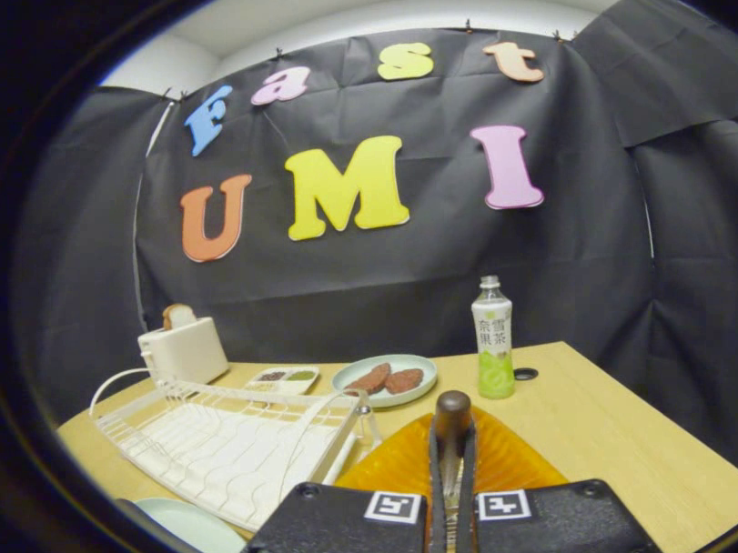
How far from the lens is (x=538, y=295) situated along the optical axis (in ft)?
2.244

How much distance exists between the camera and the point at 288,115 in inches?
32.97

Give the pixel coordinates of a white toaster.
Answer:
[182,348]

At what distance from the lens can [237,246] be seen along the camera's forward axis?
87.0 cm

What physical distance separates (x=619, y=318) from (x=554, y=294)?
232 millimetres

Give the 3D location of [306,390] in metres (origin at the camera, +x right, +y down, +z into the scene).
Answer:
(-0.136, 0.247, 0.526)

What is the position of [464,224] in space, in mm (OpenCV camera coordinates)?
(244, -161, 730)

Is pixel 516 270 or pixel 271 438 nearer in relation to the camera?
pixel 271 438

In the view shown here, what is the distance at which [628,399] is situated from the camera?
24.6 centimetres

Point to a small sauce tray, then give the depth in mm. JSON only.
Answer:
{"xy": [283, 378], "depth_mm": 594}

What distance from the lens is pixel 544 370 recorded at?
1.415 feet

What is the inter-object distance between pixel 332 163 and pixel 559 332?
86.1 cm

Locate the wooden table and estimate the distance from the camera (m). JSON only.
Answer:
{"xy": [634, 453], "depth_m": 0.149}

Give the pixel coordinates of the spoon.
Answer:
(452, 409)

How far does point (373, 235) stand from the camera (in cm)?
78.8

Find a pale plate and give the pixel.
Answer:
[194,526]

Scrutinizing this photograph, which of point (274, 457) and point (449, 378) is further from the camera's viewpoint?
point (449, 378)

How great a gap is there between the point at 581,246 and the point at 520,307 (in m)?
0.269

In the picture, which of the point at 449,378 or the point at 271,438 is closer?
the point at 271,438

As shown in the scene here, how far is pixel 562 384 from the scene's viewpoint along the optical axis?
1.187ft

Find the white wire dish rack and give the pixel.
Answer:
(226,444)

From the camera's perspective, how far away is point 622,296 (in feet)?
1.949

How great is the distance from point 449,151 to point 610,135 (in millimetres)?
527
